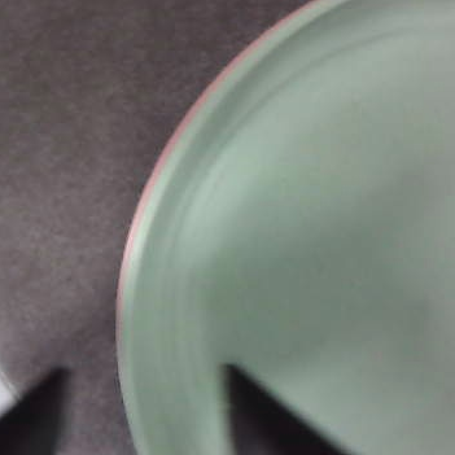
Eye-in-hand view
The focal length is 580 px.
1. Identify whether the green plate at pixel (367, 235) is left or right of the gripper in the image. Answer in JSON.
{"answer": "right"}
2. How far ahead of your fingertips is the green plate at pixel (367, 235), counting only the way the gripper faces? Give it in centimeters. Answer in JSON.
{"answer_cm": 8.1}
